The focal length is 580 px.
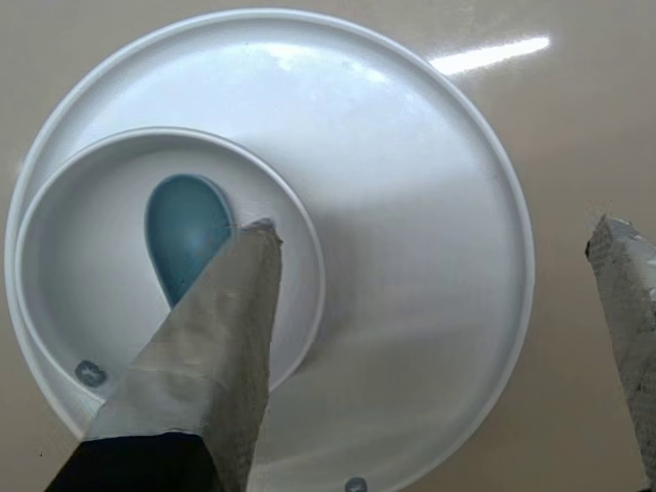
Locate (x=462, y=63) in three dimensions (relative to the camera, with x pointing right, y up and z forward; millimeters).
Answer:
(62, 84, 266)

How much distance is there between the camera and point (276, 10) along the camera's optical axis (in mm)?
253

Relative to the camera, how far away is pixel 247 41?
0.854ft

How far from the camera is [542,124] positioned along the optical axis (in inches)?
10.62

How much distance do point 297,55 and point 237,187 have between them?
0.07 metres

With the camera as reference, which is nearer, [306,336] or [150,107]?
[306,336]

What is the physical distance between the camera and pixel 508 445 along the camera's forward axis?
0.972 ft

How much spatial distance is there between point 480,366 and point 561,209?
87 mm

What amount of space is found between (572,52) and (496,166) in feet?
0.22

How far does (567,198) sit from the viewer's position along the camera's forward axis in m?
0.28

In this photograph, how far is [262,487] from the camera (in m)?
0.29

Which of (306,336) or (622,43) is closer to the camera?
(306,336)

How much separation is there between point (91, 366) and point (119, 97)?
0.381 feet

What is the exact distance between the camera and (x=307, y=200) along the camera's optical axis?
0.27 meters

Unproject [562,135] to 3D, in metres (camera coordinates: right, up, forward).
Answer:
(0.112, 0.053, 0.270)

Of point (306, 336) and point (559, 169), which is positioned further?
point (559, 169)

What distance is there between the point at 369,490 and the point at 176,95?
208 millimetres

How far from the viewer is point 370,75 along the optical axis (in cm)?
26.0

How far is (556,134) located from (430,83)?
0.222 ft

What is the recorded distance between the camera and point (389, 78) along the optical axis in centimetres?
26.0

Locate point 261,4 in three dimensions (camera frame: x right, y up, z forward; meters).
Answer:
(-0.028, 0.106, 0.264)
